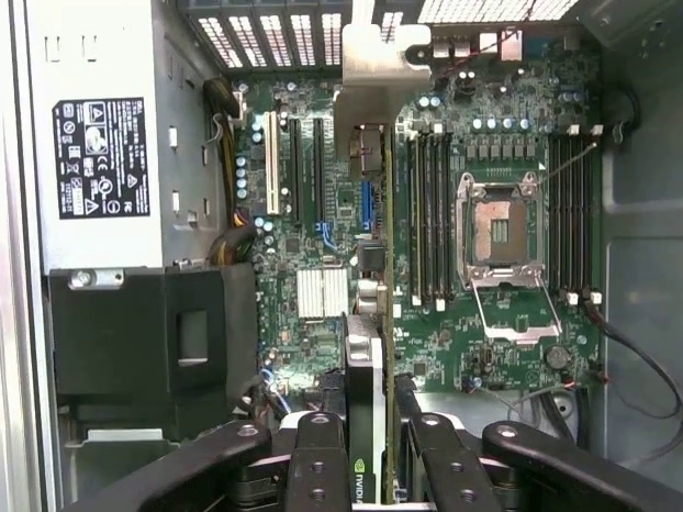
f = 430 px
distance from camera to the surface at column 676, row 314?
Roughly 300 mm

Range to the surface at column 19, row 151?
Roughly 230 mm

Is the surface at column 403, row 173 farther from the camera than the surface at column 676, row 227, or is it the other way around?
The surface at column 403, row 173

